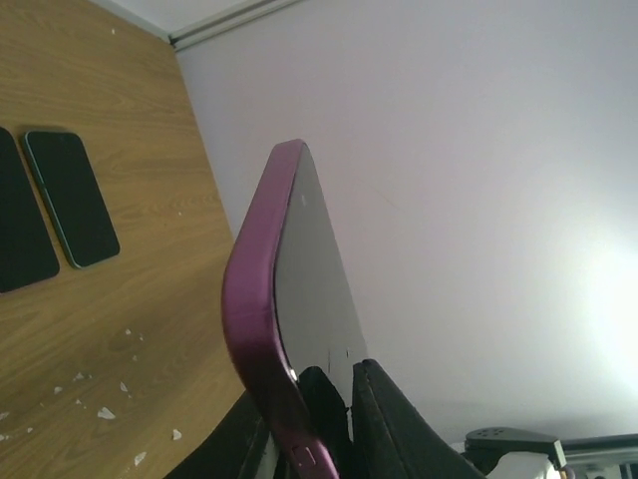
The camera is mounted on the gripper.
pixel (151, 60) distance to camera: 64.4 cm
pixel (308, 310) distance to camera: 8.3 cm
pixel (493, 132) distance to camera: 72.0 cm
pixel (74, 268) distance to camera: 40.5 cm
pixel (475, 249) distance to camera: 76.8 cm
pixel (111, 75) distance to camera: 53.7 cm
